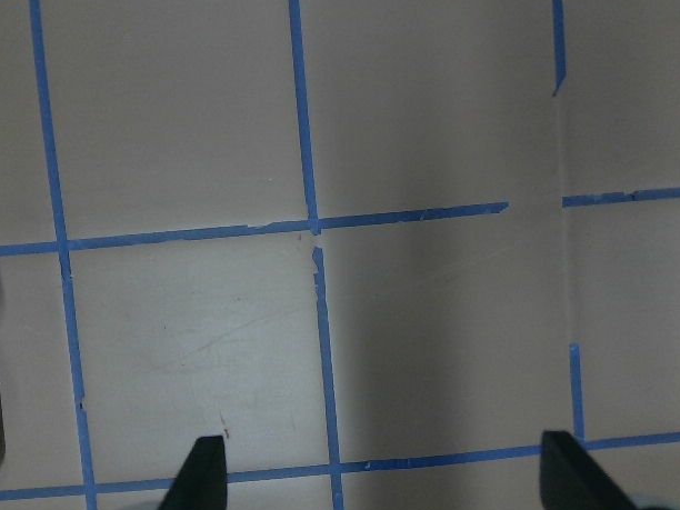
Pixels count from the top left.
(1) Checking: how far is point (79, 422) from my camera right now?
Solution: Estimated at 496 millimetres.
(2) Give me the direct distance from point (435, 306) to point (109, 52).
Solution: Looks like 385 millimetres.
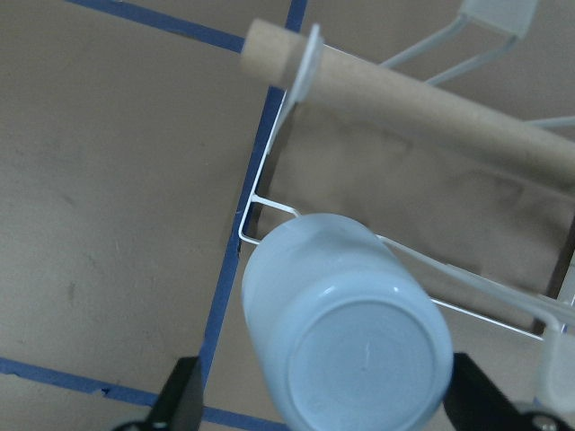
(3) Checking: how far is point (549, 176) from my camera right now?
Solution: Estimated at 110 millimetres.
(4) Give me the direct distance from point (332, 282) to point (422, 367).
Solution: Looks like 37 millimetres.
